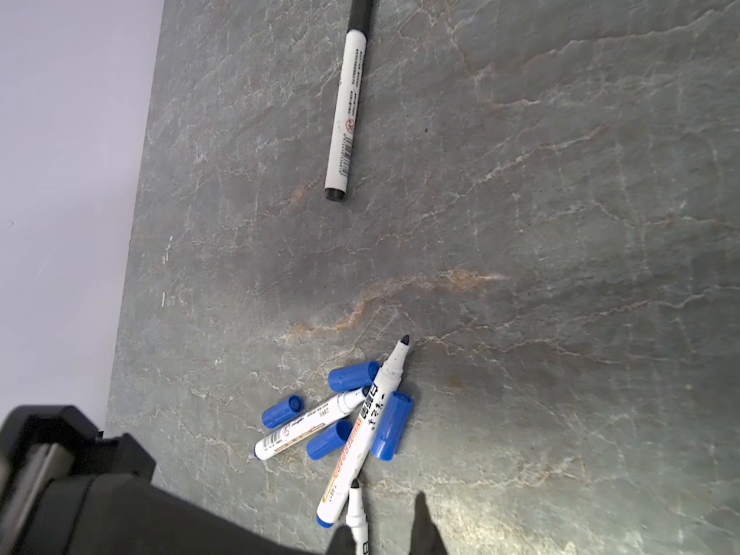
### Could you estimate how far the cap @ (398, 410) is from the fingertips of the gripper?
approximately 12.2 centimeters

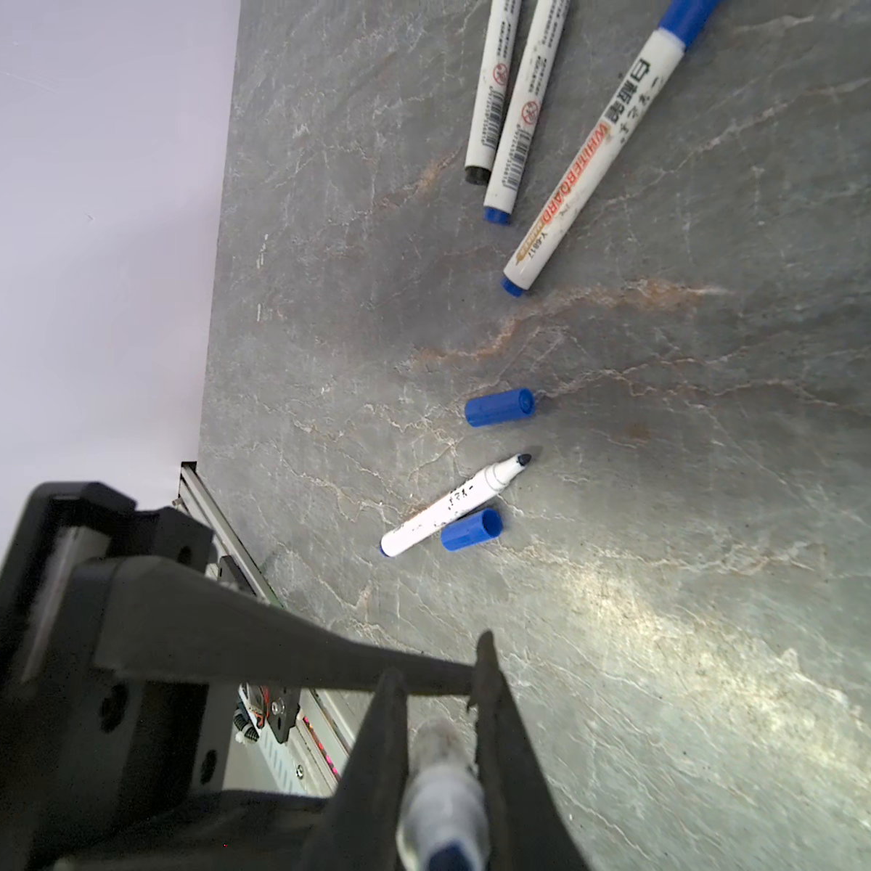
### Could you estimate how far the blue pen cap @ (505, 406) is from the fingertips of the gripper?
approximately 14.8 centimeters

